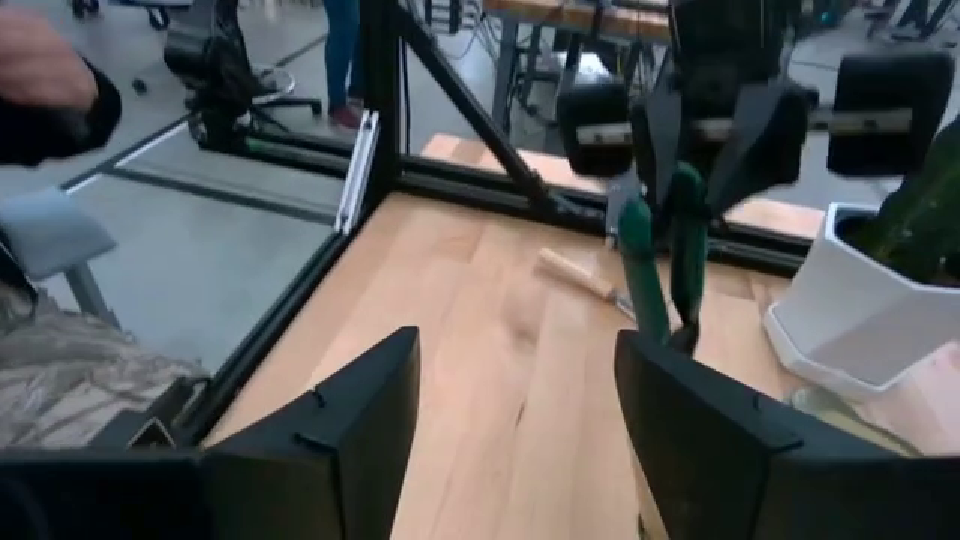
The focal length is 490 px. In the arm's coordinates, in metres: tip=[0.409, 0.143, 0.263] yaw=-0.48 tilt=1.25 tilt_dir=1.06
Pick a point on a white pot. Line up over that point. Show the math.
White pot: pixel (858, 323)
Spot straight below the gripper: below the picture
Gap right in the picture ≈ 0.331 m
Gap up in the picture ≈ 0.218 m
Picture right, in the arm's axes = (cos(yaw), sin(yaw)) = (cos(-0.48), sin(-0.48)) = (0.887, -0.462)
Picture up, in the arm's axes = (-sin(yaw), cos(yaw)) = (0.462, 0.887)
Move = gap right × picture right + gap up × picture up = 0.331 × (0.887, -0.462) + 0.218 × (0.462, 0.887) = (0.394, 0.040) m
Target = tip + move = (0.409, 0.143) + (0.394, 0.040) = (0.803, 0.183) m
Length of the move = √(0.394² + 0.040²) = 0.396 m
Lined up before the move (within 0.02 m)? 0.396 ≥ 0.02, so no
